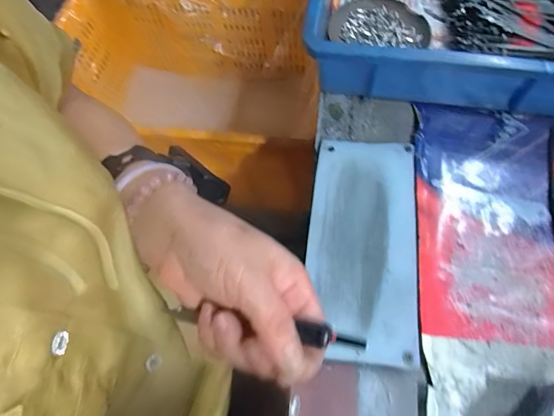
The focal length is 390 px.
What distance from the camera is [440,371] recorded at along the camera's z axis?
0.968 ft

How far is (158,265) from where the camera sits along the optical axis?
0.261 metres

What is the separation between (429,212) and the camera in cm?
34.5

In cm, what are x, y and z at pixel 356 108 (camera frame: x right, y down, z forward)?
(8.8, -10.8, 40.2)

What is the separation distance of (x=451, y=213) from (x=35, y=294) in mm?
312

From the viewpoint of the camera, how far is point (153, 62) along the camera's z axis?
92.0 cm

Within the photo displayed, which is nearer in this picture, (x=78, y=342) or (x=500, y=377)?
(x=78, y=342)

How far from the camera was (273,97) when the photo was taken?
0.866m

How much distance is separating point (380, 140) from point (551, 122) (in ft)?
0.628

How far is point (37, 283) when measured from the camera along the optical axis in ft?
0.705

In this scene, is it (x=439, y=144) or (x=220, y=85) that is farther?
(x=220, y=85)

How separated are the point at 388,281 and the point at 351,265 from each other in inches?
1.28

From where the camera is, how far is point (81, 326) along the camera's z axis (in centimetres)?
24.5

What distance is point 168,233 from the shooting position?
248 millimetres

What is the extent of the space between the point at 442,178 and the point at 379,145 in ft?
0.223

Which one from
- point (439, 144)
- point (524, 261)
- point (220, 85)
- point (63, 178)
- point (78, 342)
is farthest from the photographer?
point (220, 85)

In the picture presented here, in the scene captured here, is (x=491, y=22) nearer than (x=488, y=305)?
No

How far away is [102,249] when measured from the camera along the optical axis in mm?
240

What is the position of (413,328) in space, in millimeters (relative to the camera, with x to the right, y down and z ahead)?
(109, 93, 302)

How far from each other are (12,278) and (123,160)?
0.115 m

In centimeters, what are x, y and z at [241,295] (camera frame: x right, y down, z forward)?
(-1.8, 4.7, 22.2)

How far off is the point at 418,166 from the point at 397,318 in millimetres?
145

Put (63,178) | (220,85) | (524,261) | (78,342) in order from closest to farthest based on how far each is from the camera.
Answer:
(63,178)
(78,342)
(524,261)
(220,85)
